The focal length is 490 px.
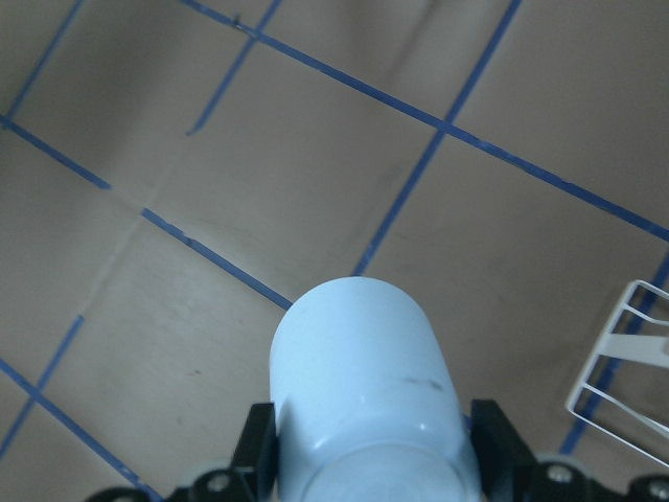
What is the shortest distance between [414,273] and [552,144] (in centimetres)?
18.2

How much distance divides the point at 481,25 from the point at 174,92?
0.350 meters

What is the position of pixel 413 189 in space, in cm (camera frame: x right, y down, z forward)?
(7.7, -6.2, 49.1)

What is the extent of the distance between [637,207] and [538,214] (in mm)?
86

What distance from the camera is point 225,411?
49.4 cm

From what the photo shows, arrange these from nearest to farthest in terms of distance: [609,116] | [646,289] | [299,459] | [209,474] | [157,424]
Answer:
[209,474] → [299,459] → [646,289] → [609,116] → [157,424]

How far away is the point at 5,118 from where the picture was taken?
61.5cm

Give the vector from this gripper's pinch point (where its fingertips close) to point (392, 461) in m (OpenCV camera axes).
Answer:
(0.003, 0.000, -0.028)

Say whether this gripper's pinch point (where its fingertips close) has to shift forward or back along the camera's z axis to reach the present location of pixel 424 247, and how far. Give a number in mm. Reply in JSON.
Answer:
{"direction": "forward", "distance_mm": 319}

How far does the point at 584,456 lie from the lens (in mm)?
420

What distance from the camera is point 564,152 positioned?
0.467 metres

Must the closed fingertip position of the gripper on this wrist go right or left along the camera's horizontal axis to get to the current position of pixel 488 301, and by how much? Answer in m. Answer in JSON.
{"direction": "right", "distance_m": 0.131}

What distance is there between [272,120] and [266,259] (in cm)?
15.5

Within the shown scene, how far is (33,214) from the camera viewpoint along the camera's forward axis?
0.582 metres

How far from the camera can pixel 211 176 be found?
1.775ft

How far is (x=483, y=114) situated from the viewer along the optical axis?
1.605 feet

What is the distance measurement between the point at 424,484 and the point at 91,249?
527 mm

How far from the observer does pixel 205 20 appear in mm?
576

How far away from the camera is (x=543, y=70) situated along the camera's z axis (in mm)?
484

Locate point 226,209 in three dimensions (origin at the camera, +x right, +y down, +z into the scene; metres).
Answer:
(-0.120, -0.045, 0.530)

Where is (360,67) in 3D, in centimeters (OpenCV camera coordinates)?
(2.5, -19.9, 52.6)

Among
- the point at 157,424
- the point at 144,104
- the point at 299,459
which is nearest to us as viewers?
the point at 299,459

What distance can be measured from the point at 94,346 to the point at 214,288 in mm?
154

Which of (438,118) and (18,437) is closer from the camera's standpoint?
(438,118)

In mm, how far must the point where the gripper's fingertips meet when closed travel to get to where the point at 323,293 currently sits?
58

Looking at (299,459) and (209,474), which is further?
(299,459)
